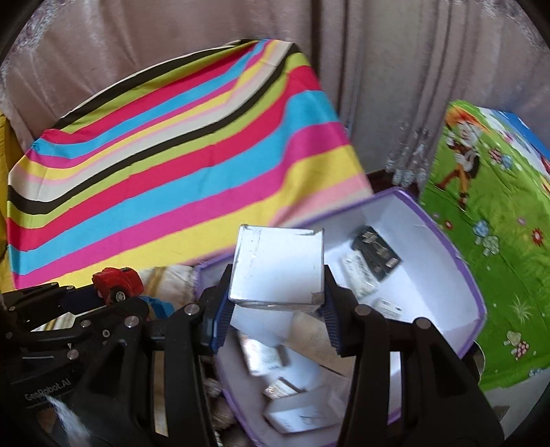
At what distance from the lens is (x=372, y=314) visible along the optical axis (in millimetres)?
70

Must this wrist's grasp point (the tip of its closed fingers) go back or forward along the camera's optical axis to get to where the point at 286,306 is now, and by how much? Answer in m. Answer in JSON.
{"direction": "back", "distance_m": 0.038}

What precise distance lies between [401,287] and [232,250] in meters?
0.275

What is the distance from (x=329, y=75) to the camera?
0.509 meters

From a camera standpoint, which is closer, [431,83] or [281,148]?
[281,148]

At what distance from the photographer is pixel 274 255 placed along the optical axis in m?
0.099

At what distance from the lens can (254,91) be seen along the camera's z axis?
1.299 feet

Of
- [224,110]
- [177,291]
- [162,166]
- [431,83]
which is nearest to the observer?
[177,291]

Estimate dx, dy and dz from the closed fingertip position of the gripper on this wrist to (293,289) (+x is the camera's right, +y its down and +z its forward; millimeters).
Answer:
(6, -3, -39)

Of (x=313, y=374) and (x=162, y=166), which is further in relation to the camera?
(x=162, y=166)

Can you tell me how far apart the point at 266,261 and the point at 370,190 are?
23.7 cm

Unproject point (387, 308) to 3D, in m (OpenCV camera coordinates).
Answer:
(0.149, 0.129, 0.240)

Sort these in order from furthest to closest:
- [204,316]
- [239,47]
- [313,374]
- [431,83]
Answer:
[431,83] → [239,47] → [313,374] → [204,316]

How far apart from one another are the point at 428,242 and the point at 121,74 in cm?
87.6

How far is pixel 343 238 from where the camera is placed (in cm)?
33.1

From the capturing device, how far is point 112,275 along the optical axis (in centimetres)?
10.1

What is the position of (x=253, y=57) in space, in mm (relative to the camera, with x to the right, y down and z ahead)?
(-66, -424, 456)

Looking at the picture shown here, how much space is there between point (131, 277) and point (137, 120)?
590 mm

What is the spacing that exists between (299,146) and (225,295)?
21.3 cm

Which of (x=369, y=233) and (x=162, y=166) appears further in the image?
(x=162, y=166)

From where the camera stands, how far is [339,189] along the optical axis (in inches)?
10.61

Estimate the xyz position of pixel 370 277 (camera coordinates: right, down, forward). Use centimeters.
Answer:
(13.7, 9.4, 28.6)

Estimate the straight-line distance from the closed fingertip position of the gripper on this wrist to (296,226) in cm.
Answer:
12.1

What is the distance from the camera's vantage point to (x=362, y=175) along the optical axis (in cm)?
28.4

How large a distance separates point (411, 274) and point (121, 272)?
1.255ft

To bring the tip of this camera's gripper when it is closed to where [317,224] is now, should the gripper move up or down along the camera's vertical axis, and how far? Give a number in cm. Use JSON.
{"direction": "up", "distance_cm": 2.4}

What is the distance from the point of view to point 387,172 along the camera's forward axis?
102.5 cm
